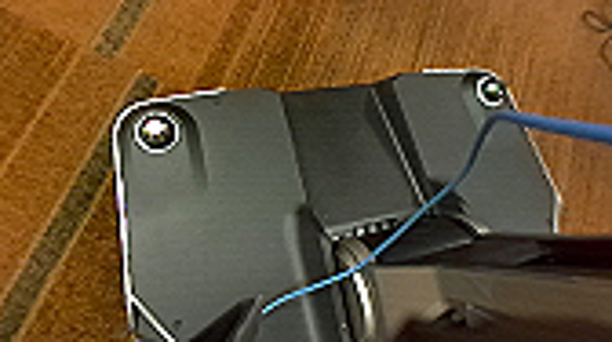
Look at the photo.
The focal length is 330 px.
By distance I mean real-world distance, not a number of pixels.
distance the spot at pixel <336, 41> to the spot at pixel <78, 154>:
65.0 centimetres
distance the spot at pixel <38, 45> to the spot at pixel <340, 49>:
67.0 centimetres
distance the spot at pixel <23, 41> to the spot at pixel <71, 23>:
9.5 centimetres
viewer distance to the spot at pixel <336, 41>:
86.7 centimetres
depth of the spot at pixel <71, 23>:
70.1 centimetres
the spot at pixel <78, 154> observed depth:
65.2 centimetres
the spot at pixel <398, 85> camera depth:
55.7 centimetres
